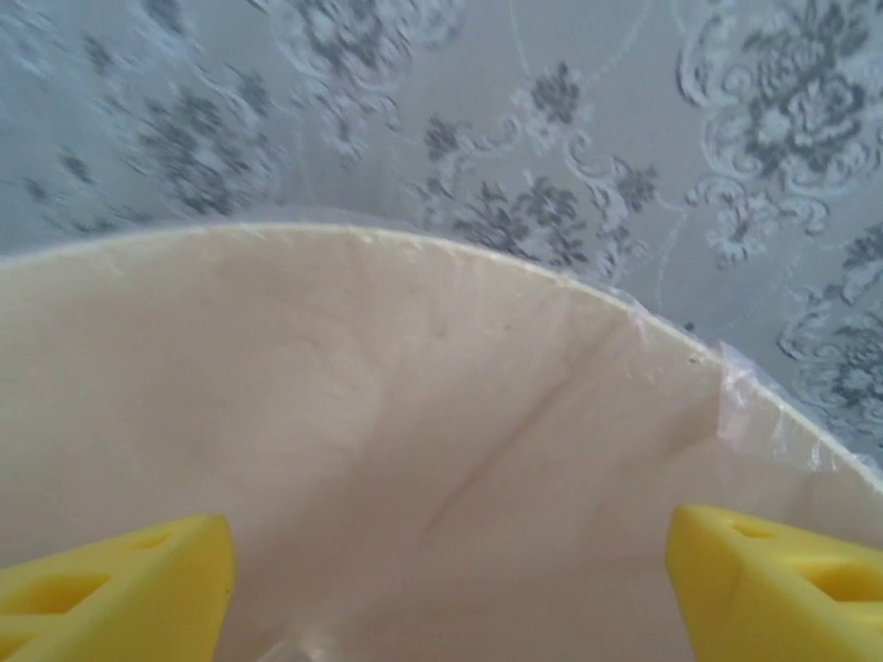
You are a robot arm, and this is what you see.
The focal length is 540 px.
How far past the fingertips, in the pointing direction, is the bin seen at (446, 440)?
8.6 cm
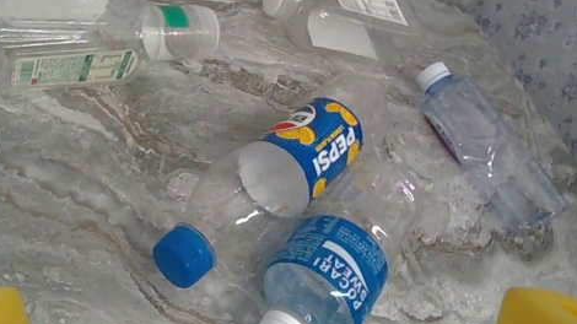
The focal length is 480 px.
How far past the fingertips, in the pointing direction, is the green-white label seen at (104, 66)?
23.2 cm
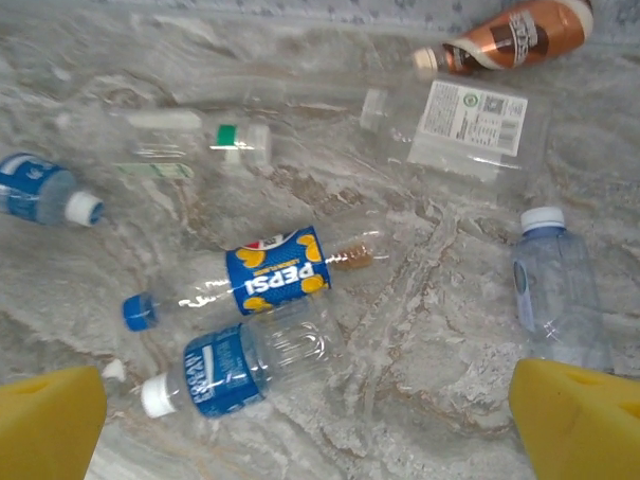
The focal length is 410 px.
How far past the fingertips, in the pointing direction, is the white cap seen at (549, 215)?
23.8 cm
